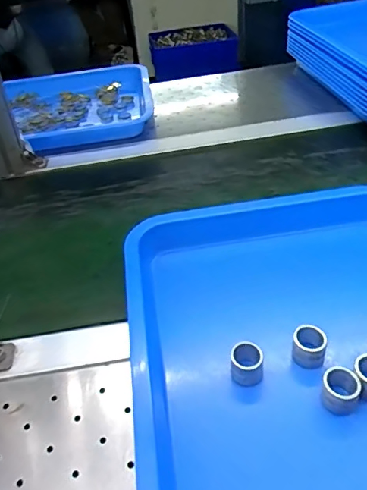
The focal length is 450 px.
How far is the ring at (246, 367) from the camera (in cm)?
35.5
